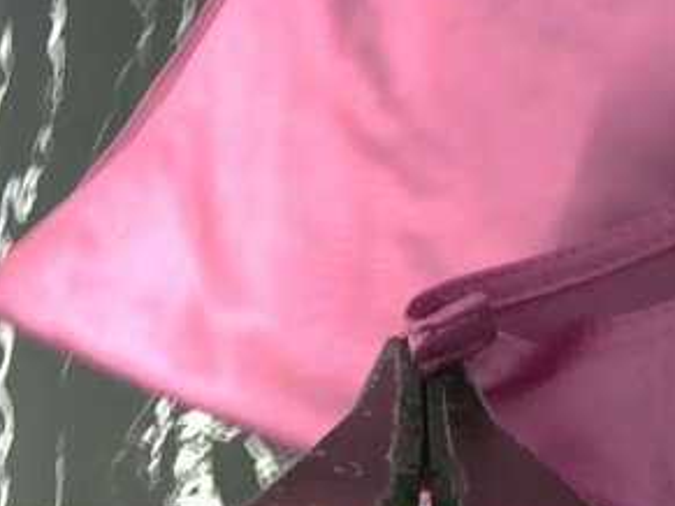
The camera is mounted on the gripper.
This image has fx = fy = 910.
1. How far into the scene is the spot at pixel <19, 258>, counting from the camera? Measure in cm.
roughly 35.9 cm
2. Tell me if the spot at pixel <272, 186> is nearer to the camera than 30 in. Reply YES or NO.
YES
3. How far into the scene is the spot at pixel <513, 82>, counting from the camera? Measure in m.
roughly 0.206 m
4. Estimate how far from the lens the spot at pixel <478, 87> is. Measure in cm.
roughly 21.3 cm
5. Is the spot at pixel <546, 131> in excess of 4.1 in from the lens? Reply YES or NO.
YES
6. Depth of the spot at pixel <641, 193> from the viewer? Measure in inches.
roughly 7.3 in
